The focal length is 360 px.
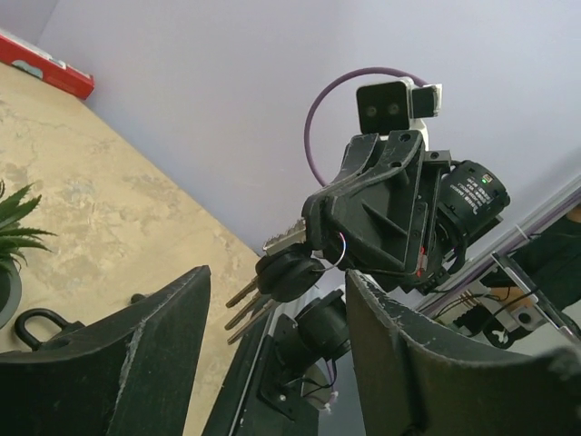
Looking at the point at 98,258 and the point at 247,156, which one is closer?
the point at 98,258

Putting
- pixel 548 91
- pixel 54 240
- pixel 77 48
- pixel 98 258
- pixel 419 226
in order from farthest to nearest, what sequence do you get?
pixel 77 48 > pixel 548 91 > pixel 98 258 > pixel 54 240 > pixel 419 226

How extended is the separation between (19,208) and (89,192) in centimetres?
25.8

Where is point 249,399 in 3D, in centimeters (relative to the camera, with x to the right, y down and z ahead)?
(-6.4, 24.1, 47.6)

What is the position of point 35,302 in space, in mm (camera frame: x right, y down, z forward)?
(-279, 87, 374)

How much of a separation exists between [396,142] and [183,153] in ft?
2.088

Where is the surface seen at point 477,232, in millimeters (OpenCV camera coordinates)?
(163, 11, 316)

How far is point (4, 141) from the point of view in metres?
0.506

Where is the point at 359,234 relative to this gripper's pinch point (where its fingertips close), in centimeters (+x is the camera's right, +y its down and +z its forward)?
(4.2, -1.7, 4.4)

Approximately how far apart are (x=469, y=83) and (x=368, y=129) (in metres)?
0.502

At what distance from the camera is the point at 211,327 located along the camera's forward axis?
0.532 meters

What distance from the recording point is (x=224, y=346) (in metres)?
0.523

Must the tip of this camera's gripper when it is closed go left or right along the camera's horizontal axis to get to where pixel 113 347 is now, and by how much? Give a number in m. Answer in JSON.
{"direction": "left", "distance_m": 0.030}

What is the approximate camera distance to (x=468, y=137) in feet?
2.296

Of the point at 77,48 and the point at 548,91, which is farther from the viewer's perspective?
the point at 77,48

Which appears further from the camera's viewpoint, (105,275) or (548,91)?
(548,91)

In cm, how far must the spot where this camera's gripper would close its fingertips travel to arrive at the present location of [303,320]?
39.7

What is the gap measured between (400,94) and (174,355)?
0.245 metres

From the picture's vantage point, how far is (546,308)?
0.665 meters

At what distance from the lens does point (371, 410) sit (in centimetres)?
9.6

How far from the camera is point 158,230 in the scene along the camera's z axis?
1.995 ft

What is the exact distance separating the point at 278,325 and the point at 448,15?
64.6cm

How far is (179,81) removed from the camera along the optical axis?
0.742 meters

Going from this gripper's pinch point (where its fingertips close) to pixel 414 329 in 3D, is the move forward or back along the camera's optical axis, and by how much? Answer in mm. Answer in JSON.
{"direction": "back", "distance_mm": 62}

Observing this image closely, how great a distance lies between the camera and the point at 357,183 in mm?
195

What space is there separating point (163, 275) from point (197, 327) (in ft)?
1.468

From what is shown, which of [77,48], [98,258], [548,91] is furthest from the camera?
[77,48]
